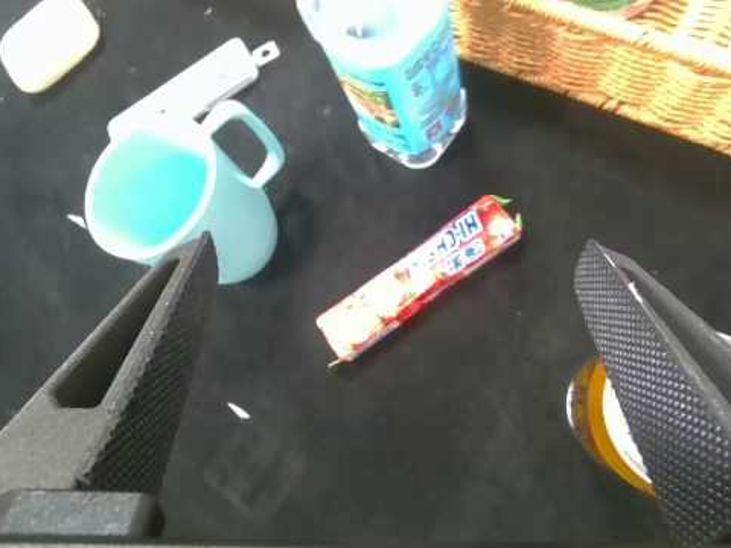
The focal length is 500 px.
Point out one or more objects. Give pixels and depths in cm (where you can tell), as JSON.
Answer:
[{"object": "can", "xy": [606, 434]}, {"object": "candy stick", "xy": [419, 277], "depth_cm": 28.4}]

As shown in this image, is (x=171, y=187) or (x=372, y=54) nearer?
(x=372, y=54)

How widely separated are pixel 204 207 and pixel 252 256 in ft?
0.223

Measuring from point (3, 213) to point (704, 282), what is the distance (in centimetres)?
50.7

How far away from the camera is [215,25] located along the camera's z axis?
400 mm

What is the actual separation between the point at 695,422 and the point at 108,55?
0.490 metres

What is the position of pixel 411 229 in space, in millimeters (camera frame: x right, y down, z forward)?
(29, -28, 311)

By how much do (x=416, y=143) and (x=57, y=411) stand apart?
252mm

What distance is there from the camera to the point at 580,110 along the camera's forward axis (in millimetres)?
301

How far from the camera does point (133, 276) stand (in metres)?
0.357

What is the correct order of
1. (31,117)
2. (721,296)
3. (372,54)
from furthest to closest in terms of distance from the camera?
(31,117), (721,296), (372,54)

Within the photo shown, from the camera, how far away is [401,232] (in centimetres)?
31.2

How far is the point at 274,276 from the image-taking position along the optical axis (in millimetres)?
328

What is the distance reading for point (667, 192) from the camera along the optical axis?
27.5 centimetres

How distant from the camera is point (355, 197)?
32.7 cm

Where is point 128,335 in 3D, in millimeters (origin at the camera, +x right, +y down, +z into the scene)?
(-45, 12, 93)

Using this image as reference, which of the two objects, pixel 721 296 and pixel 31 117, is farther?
pixel 31 117

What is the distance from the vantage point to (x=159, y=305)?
99 millimetres
